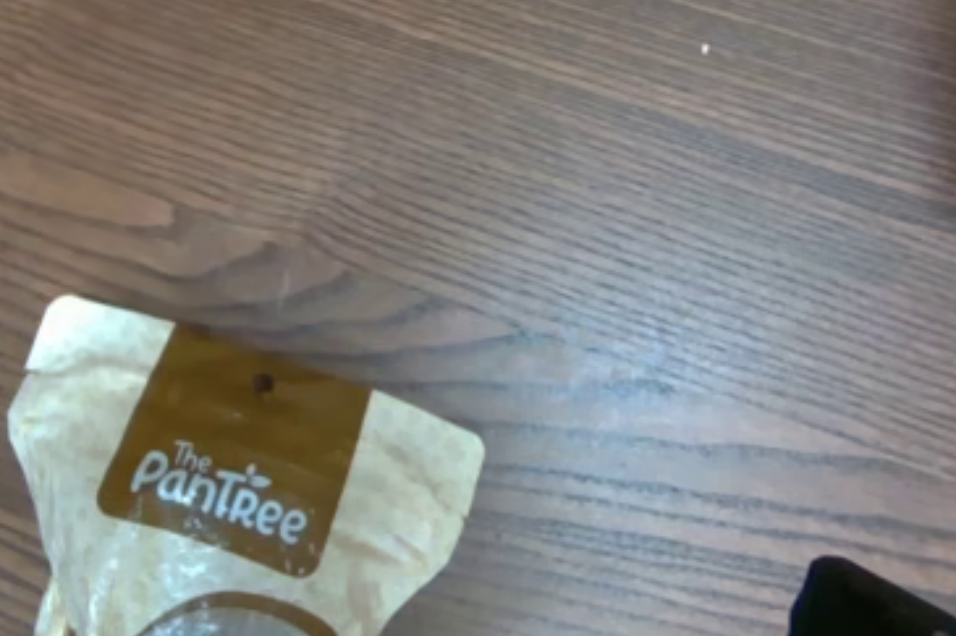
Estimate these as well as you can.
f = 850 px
Operator: The brown snack pouch — how far ahead of the fingertips along the approach axis, in inches? No need to be exact. Tell me briefly.
Robot: 5 inches or so.
Operator: Need to know: does aligning with the brown snack pouch require a leftward move of the jaws?
Robot: Yes
